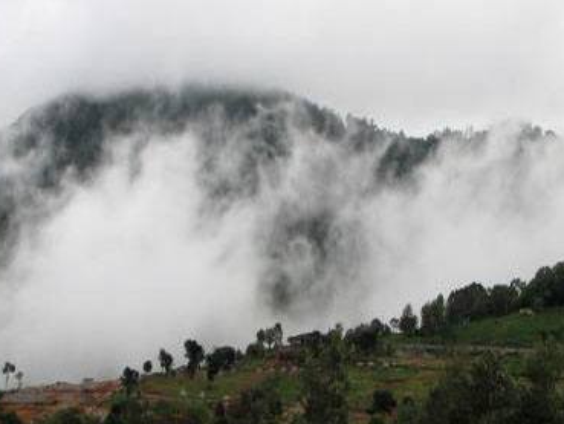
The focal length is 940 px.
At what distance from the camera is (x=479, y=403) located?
147 feet

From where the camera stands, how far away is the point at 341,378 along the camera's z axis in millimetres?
67872

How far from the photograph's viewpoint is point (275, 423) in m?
79.5

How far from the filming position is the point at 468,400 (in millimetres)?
45248

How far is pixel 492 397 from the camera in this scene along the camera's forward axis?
44525 millimetres

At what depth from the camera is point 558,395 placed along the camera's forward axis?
42025 mm
